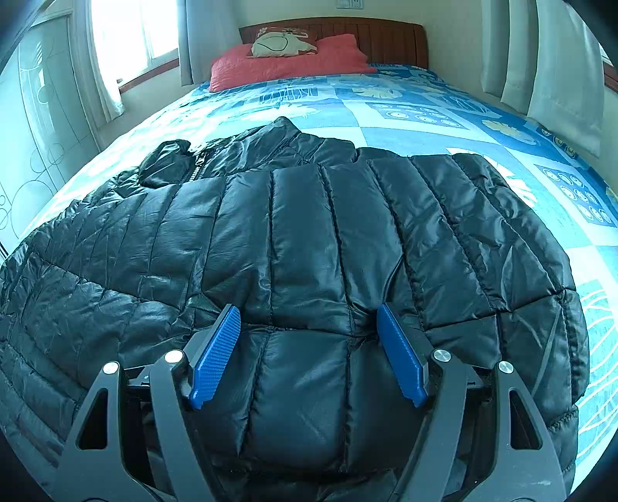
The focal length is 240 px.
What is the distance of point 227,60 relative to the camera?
2.940 feet

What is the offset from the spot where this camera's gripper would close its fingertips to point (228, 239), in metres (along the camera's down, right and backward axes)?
(-0.042, -0.048, -0.005)

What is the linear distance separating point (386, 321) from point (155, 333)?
0.116 metres

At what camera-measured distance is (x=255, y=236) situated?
13.4 centimetres

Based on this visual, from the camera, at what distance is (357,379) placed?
90 mm

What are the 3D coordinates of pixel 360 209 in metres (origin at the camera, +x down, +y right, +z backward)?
(-0.025, 0.032, -0.143)

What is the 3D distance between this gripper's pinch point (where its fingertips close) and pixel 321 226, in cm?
5.1

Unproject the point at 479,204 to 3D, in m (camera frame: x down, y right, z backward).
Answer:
(-0.030, 0.114, -0.128)

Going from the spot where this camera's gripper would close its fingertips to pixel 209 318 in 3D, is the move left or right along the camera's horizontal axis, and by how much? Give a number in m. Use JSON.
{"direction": "left", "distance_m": 0.051}

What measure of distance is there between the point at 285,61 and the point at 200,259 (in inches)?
44.87

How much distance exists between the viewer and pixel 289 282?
11.8 cm

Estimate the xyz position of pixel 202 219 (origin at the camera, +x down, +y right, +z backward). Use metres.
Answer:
(-0.020, -0.070, -0.146)

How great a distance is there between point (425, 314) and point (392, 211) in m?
0.069

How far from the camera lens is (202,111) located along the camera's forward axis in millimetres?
550

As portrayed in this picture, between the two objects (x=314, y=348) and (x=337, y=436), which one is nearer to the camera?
(x=337, y=436)

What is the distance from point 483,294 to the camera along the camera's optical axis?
0.095 meters

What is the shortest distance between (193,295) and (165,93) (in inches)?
75.28

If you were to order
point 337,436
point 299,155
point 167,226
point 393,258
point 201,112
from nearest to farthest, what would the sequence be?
point 337,436, point 393,258, point 167,226, point 299,155, point 201,112

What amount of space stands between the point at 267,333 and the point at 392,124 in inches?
12.77

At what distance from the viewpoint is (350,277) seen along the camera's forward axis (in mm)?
118

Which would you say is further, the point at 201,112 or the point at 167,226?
the point at 201,112

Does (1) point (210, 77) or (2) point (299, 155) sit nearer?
(2) point (299, 155)

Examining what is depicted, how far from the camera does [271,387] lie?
0.286 feet

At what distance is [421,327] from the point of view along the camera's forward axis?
98mm

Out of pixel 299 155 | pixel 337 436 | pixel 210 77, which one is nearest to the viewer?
pixel 337 436

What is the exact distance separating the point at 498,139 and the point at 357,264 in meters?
0.403

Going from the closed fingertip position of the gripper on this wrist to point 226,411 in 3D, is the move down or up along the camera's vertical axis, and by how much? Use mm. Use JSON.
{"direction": "down", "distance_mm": 32}
